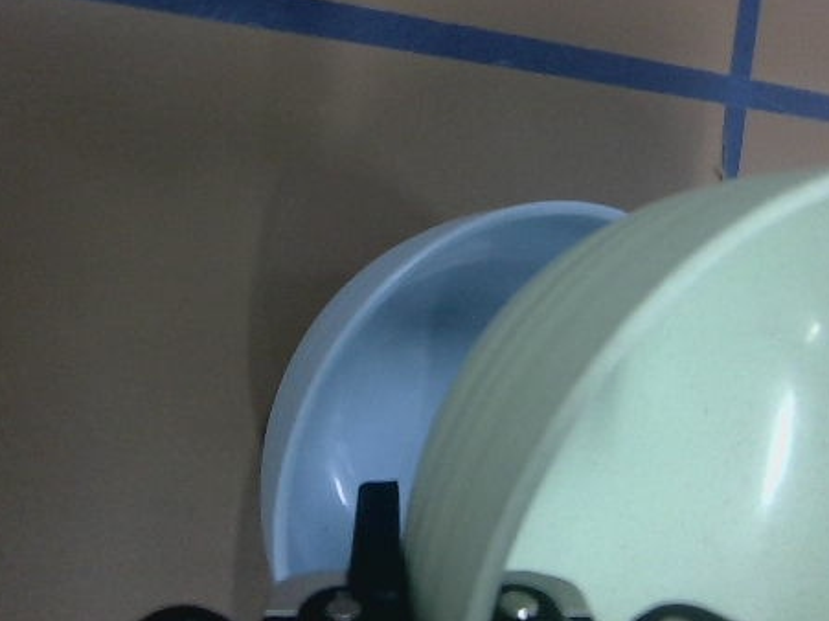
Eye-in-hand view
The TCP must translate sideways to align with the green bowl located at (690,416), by 6.0cm to the right.
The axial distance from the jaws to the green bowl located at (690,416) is 1.9cm.
